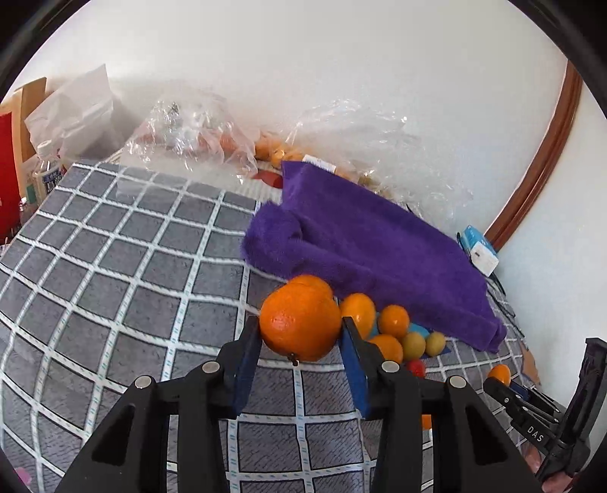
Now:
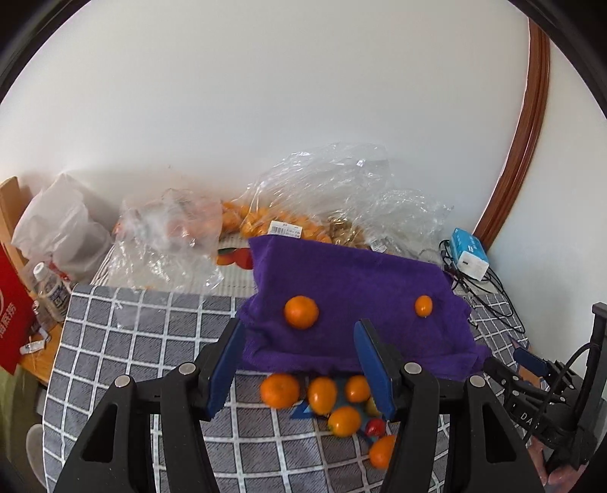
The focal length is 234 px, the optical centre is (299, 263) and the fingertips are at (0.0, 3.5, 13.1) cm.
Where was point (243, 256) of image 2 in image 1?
[271, 178]
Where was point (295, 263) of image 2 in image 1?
[326, 194]
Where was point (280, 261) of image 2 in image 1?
[313, 184]
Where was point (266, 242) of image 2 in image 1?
[299, 168]
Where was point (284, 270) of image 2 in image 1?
[314, 195]
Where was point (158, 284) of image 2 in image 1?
[176, 171]
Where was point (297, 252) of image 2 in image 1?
[329, 184]
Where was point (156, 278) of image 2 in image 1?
[175, 168]
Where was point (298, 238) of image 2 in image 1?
[331, 173]
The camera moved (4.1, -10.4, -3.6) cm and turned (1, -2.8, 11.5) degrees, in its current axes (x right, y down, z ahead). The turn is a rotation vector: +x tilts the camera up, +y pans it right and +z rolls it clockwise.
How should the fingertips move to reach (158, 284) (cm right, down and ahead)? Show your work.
In image 1: (176, 171)
Lens distortion: too large to triangulate
Estimated depth ≈ 27.6 cm
Right of the camera ≈ -19.2 cm
Down from the camera ≈ 2.9 cm
From the fingertips = (right, down, depth) − fingertips = (-19.2, 2.9, 27.6) − (0.0, 3.5, 13.1) = (-19.2, -0.6, 14.5) cm
Between the fingers? no
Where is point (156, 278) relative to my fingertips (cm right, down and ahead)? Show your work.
In image 1: (175, 168)
Lens distortion: too large to triangulate
Estimated depth ≈ 27.7 cm
Right of the camera ≈ -19.7 cm
Down from the camera ≈ 2.1 cm
From the fingertips = (right, down, depth) − fingertips = (-19.7, 2.1, 27.7) − (0.0, 3.5, 13.1) = (-19.7, -1.4, 14.6) cm
Between the fingers? no
